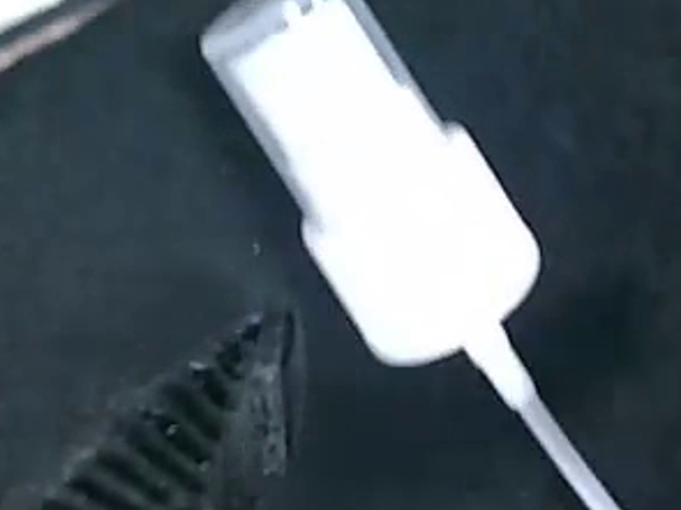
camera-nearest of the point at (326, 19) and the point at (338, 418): point at (326, 19)
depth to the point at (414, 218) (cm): 11.7
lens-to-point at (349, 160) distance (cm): 11.7
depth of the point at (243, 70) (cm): 11.5
